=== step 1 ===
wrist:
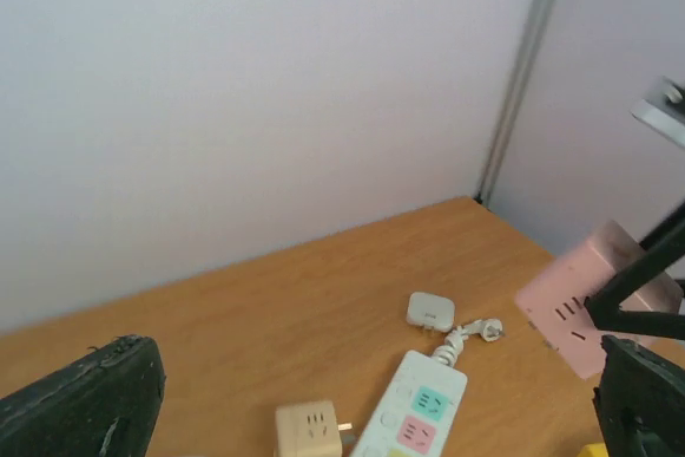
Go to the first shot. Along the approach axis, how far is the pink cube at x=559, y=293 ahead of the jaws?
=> 0.135 meters.
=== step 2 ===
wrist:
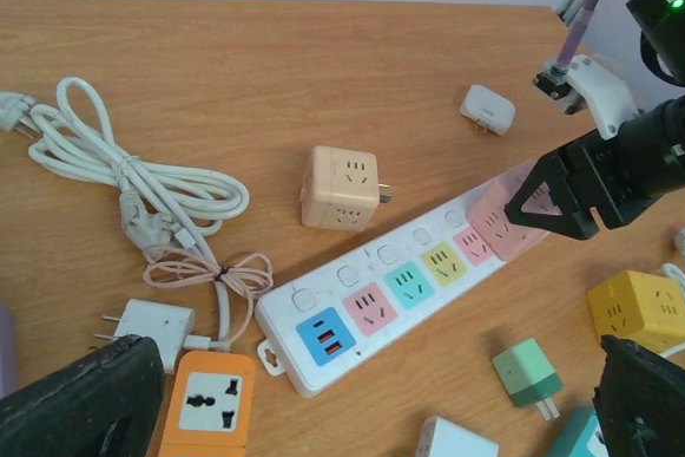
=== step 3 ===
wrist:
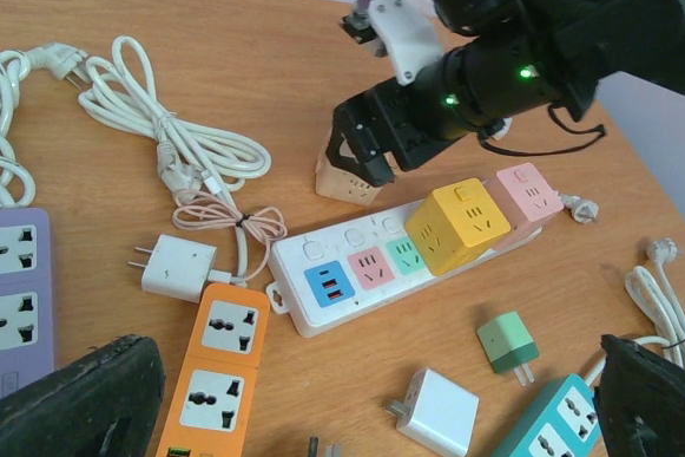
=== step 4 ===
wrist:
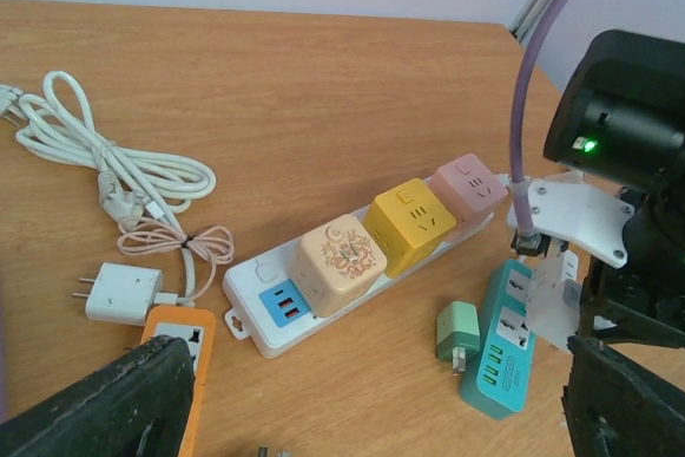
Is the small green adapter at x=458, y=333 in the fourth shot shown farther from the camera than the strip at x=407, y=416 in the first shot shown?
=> Nope.
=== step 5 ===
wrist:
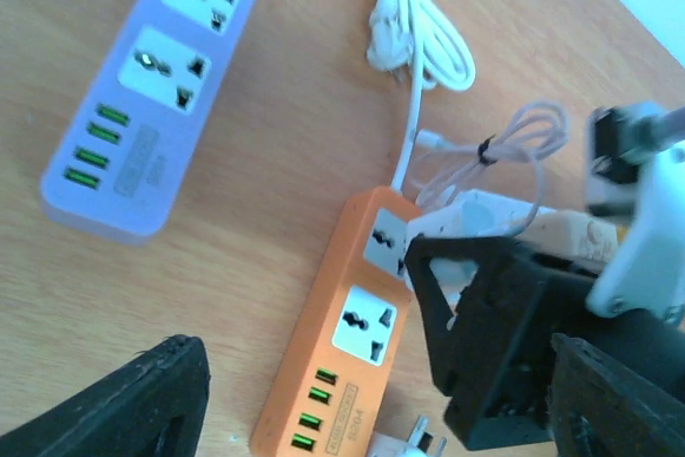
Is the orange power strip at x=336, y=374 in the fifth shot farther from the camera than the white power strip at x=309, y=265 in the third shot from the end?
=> Nope.
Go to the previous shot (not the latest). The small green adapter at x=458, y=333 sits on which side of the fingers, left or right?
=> Right.
